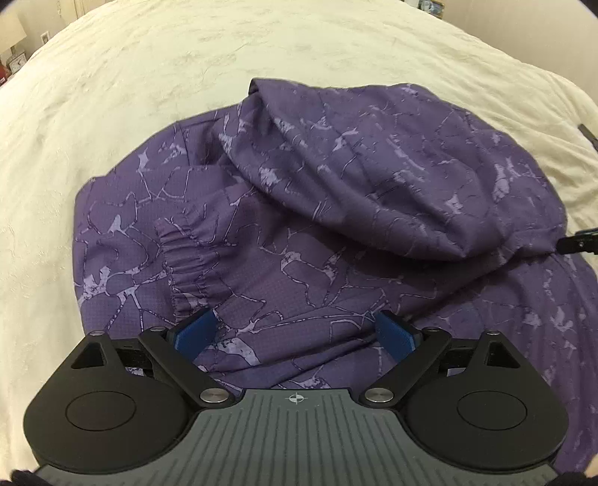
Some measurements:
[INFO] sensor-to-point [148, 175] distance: 17 cm
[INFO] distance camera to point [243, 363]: 13 cm
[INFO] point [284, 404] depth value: 6 cm
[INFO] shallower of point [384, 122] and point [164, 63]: point [384, 122]
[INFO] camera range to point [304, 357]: 14 cm
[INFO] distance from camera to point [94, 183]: 17 cm
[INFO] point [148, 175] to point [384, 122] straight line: 19 cm
